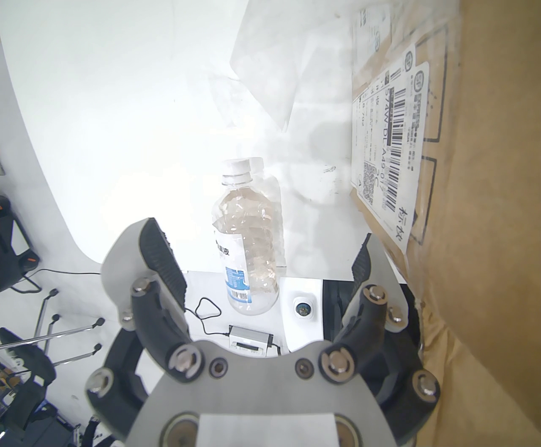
measured distance the bottle @ 247,229 to the printed label @ 237,277: 5.5 centimetres
the spot at pixel 225,336/the barcoded shipping label @ 391,155 closer to camera: the barcoded shipping label @ 391,155
distance camera to the bottle @ 247,229: 21.2 centimetres
